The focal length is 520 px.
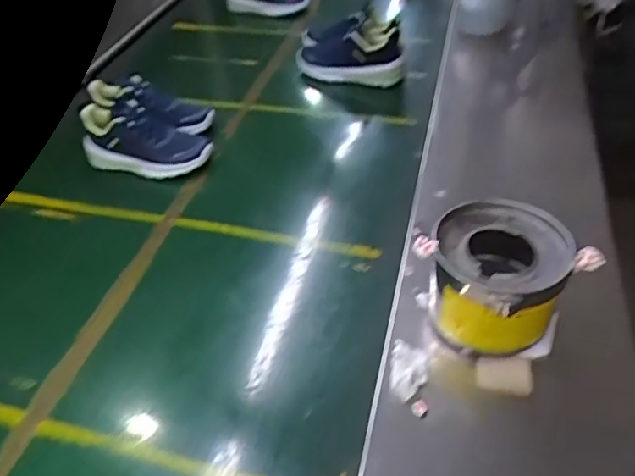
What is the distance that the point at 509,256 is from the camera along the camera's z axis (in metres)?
0.60

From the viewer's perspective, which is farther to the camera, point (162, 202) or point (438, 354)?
point (162, 202)

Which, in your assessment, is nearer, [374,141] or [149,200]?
[149,200]

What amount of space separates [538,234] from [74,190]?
2.588 ft

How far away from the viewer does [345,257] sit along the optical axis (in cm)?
73.6

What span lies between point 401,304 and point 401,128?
0.45 metres

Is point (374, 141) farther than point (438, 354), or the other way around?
point (374, 141)

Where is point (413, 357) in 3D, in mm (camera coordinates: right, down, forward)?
(106, 131, 575)

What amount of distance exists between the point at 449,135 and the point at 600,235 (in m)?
0.76

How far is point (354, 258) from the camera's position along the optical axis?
28.92 inches

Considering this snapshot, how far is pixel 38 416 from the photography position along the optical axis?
1.954ft

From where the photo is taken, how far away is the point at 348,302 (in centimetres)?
68.8

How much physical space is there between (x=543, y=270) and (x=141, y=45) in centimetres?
129.5

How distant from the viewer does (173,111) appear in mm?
951

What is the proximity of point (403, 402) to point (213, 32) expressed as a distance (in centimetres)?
109.7

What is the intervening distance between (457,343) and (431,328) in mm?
34

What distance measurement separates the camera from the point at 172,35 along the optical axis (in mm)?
1385

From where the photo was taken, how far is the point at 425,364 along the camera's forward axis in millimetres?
573

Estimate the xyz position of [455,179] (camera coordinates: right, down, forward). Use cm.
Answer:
(35.7, -15.2, 134.2)

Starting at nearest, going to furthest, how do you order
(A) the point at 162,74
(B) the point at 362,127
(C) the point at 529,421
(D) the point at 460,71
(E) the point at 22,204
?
(C) the point at 529,421 < (E) the point at 22,204 < (B) the point at 362,127 < (D) the point at 460,71 < (A) the point at 162,74

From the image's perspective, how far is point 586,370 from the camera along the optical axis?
0.58m

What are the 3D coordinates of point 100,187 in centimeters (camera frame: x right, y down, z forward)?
(-39.1, -9.1, 93.7)

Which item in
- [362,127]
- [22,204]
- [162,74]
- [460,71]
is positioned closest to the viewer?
[22,204]
